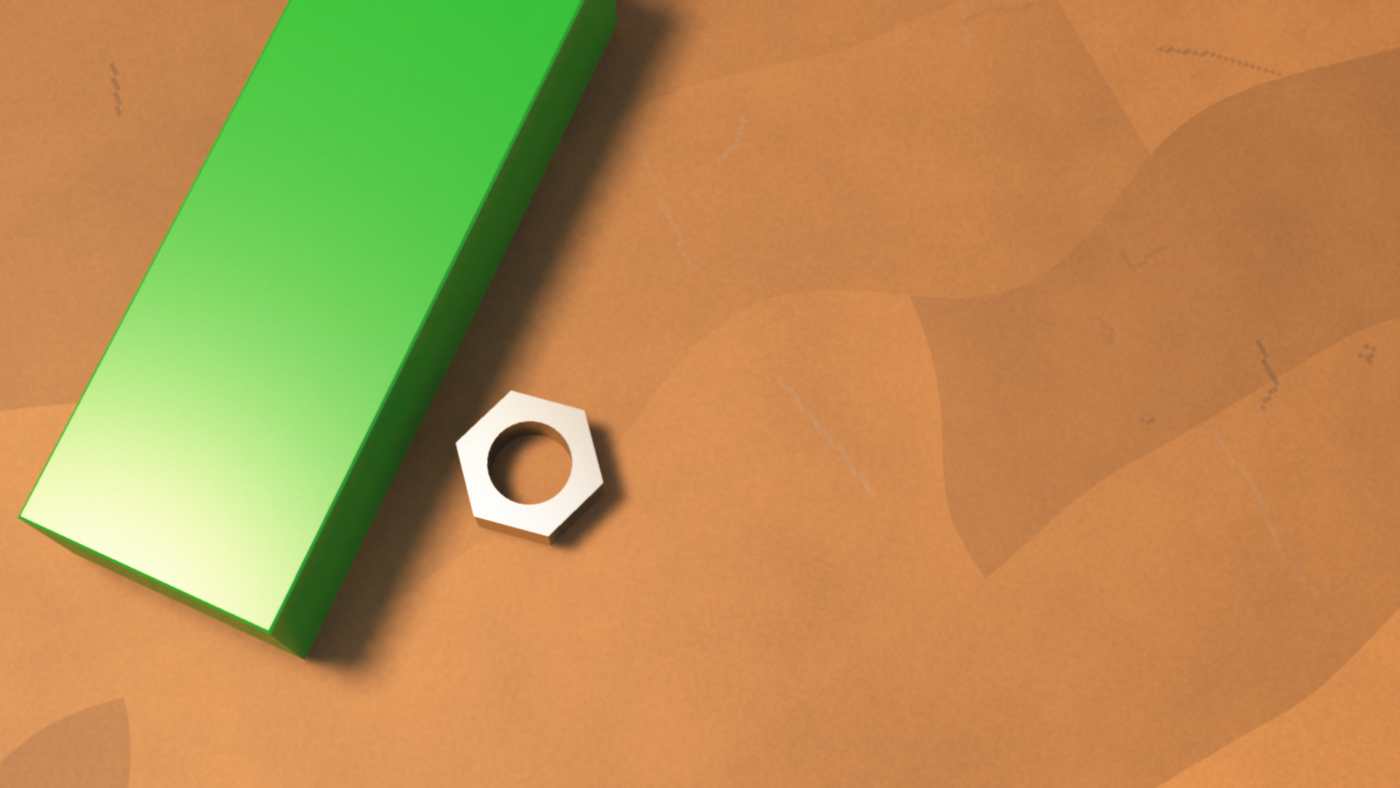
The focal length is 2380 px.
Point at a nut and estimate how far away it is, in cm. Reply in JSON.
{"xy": [512, 426], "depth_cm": 34.8}
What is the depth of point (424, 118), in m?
0.332
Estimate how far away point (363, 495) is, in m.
0.337
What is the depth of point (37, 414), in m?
0.356
